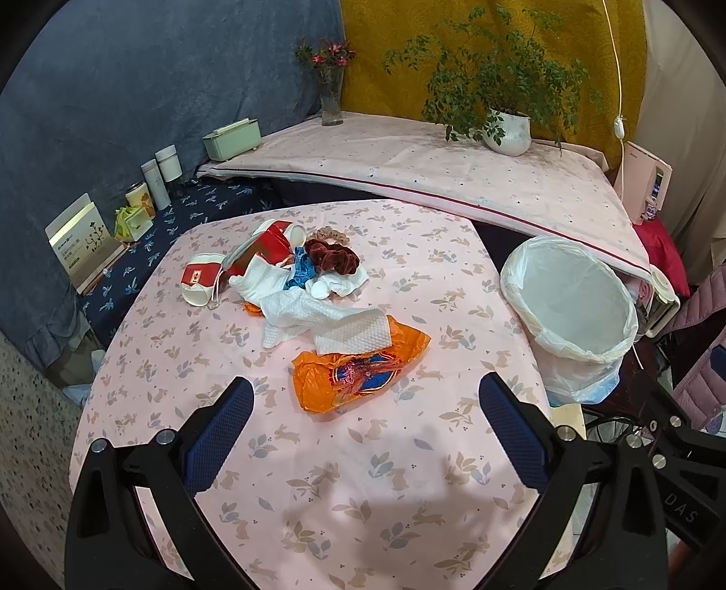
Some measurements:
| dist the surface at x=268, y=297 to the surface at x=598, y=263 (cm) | 54.0 |
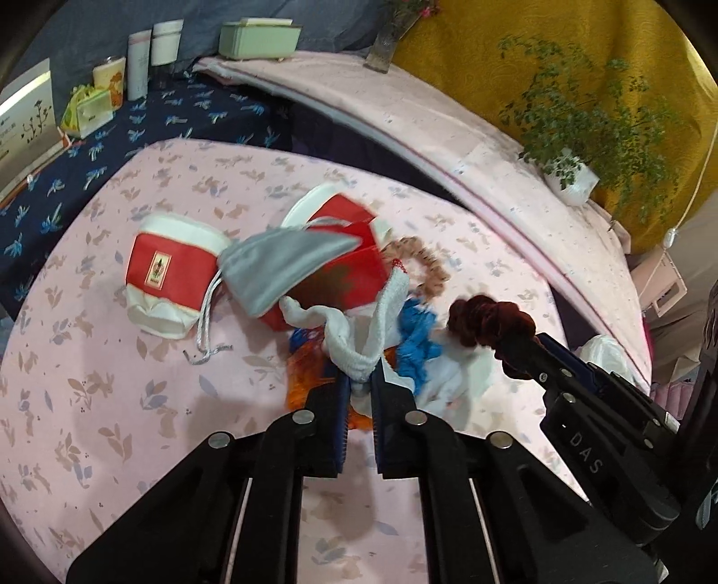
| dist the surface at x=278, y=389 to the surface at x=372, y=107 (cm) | 46.3 |
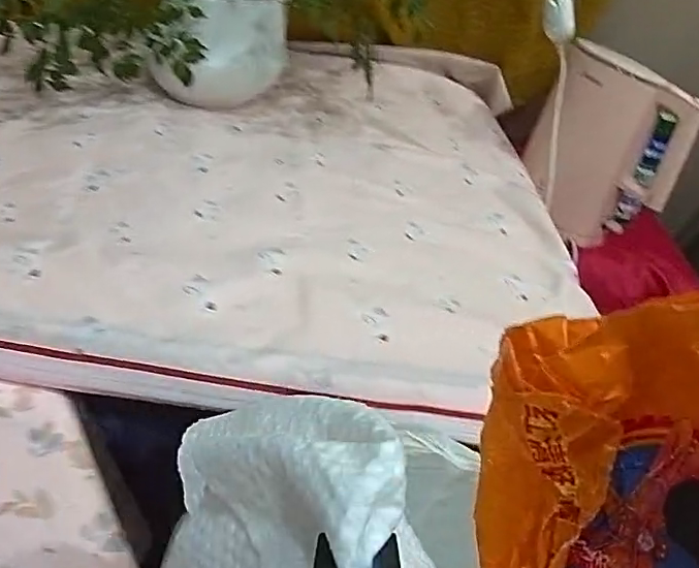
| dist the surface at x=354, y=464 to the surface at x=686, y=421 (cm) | 9.3 |
